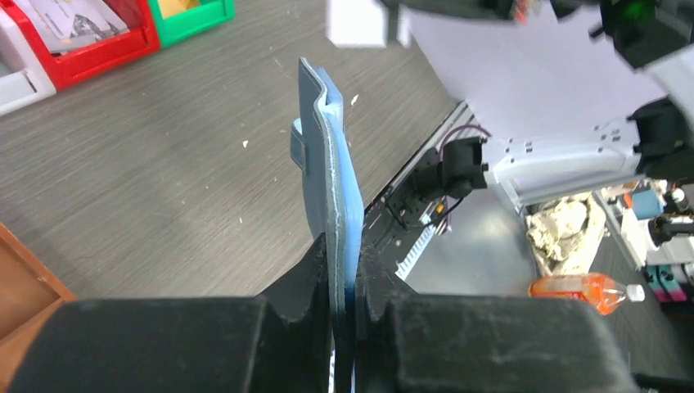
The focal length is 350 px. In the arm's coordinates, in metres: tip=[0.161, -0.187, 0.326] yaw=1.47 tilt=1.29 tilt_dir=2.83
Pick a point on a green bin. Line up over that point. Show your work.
Green bin: at (179, 26)
Going straight down, the gripper lands at: (180, 293)
Gap right in the picture ≈ -0.057 m
Gap up in the picture ≈ 0.303 m
Picture right, in the arm's axes = (cos(yaw), sin(yaw)) = (cos(1.47), sin(1.47)) = (0.101, 0.995)
Picture up, in the arm's axes = (-sin(yaw), cos(yaw)) = (-0.995, 0.101)
Move = gap right × picture right + gap up × picture up = -0.057 × (0.101, 0.995) + 0.303 × (-0.995, 0.101) = (-0.307, -0.026) m
Target = tip + move = (0.161, -0.187) + (-0.307, -0.026) = (-0.146, -0.213) m
Distance to move = √((-0.307)² + (-0.026)²) = 0.308 m
Lined up already (within 0.02 m)? 0.308 ≥ 0.02, so no
